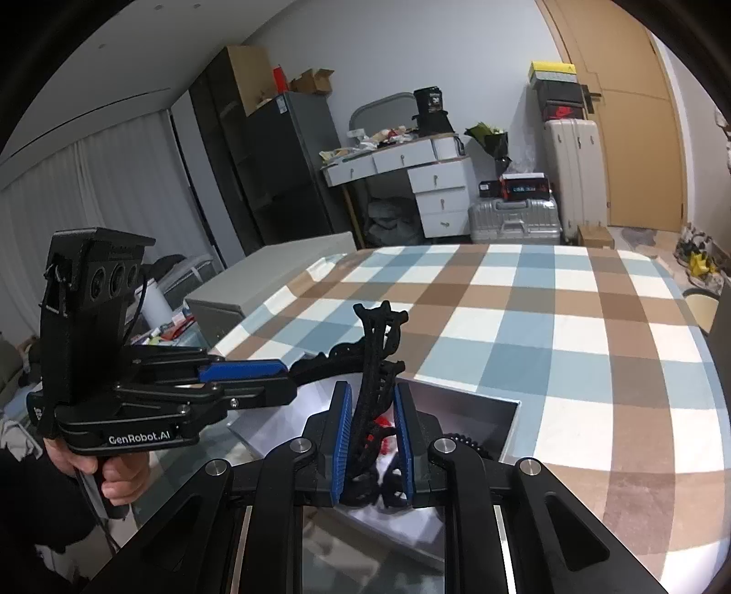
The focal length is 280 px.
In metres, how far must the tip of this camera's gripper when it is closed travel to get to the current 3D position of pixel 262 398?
0.065

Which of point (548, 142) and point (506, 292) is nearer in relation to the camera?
point (506, 292)

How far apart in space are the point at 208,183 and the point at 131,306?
71.16 inches

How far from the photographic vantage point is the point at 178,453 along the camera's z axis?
0.800 feet

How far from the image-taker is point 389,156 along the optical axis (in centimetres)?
149.6

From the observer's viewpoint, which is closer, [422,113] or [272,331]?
[272,331]

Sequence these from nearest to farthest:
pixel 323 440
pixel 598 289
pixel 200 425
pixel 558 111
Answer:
1. pixel 323 440
2. pixel 200 425
3. pixel 598 289
4. pixel 558 111

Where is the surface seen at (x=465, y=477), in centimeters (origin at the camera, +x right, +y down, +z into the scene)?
(2.4, 4.2, 6.3)

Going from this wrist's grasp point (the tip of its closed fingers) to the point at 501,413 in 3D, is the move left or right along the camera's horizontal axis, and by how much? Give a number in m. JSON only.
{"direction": "right", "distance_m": 0.074}

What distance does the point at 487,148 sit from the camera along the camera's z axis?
55.89 inches

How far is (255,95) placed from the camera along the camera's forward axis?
1.698 metres

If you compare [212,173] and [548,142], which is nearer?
[548,142]

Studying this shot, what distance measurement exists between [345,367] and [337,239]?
0.570 meters

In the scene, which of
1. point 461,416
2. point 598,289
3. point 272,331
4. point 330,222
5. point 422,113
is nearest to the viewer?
point 461,416

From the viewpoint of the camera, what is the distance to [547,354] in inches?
9.24

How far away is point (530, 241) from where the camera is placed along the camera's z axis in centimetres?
118.4

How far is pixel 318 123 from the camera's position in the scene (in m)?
1.772

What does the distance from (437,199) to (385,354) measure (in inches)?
64.46

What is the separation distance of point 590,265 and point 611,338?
185 mm

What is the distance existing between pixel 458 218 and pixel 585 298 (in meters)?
1.419

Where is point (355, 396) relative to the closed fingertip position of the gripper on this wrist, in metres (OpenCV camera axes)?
(-0.015, 0.025, 0.083)

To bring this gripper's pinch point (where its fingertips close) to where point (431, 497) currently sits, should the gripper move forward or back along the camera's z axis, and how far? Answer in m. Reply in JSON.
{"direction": "back", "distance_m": 0.064}

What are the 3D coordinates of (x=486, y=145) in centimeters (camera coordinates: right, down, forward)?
(69.8, -106.1, 140.7)

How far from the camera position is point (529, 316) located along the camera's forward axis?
0.950 feet

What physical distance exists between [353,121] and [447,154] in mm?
925

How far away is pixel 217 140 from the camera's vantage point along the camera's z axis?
2.018m

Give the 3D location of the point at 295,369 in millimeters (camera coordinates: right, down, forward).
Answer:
(-46, 31, 162)
